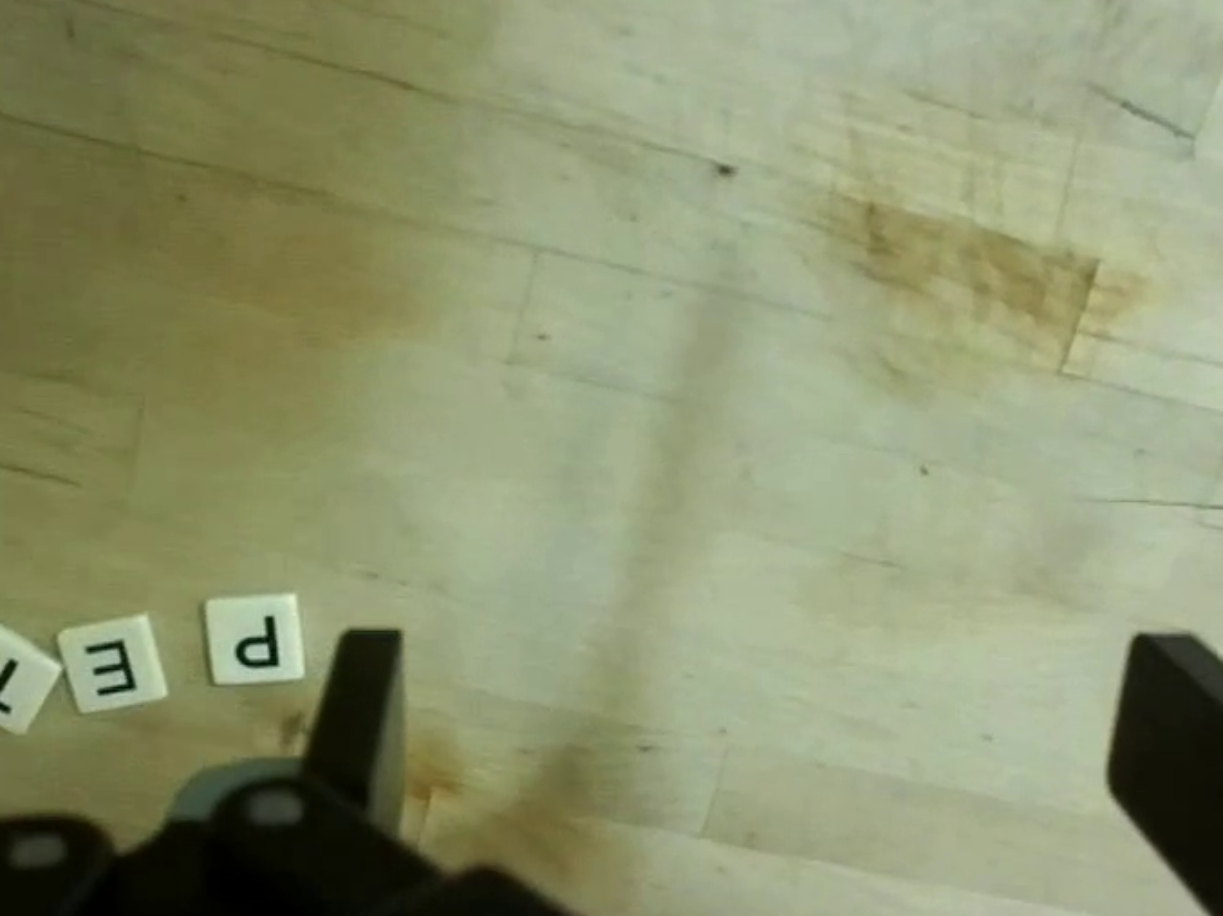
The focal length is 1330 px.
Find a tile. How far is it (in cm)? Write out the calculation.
Position in the image: (112, 662)
Opposite edges: (68, 675), (157, 653)
Apparent span = √((157 − 68)² + (675 − 653)²) = 92 px
Actual span ≈ 1.9 cm
Depth = focal length × actual span / apparent span = 1330 × 1.9 / 92 = 27.5 cm
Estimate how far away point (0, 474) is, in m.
0.263
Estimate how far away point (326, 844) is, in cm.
11.0
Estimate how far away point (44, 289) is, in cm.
25.3
